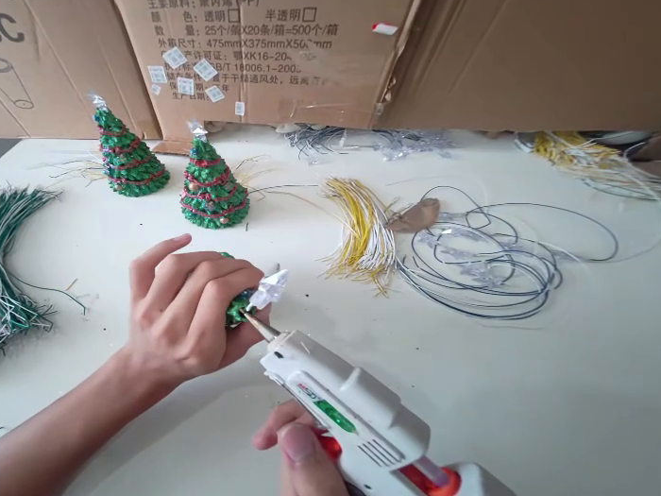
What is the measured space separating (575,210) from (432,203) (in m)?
0.186

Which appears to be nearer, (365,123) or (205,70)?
(205,70)

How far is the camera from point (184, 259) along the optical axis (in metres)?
0.173

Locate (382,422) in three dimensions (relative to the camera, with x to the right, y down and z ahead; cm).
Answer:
(1.8, 9.5, 15.1)

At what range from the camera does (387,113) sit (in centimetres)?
46.6

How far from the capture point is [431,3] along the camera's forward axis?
328 mm

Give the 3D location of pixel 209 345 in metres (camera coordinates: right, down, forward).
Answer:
(-0.070, 0.076, 0.173)

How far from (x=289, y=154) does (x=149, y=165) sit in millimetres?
242

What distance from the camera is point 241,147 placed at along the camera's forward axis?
49.3cm

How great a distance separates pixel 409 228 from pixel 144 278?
0.351 m

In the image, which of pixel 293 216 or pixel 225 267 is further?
pixel 293 216

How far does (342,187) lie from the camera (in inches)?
17.96

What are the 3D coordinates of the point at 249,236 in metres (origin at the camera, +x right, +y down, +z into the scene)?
(-0.108, -0.020, 0.392)

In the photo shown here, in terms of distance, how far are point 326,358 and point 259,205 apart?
323 millimetres

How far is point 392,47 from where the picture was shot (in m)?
0.358

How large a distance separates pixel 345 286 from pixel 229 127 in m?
0.446

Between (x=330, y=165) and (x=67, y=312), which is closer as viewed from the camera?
(x=67, y=312)

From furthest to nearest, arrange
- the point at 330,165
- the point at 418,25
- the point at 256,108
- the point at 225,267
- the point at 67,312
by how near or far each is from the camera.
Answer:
the point at 330,165 → the point at 256,108 → the point at 418,25 → the point at 67,312 → the point at 225,267

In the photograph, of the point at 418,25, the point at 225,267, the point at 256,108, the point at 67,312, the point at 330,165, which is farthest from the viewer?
the point at 330,165

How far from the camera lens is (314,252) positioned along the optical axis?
39.7cm

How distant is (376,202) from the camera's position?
467 millimetres

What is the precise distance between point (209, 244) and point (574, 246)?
45.3cm

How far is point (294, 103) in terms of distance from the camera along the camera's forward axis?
424mm
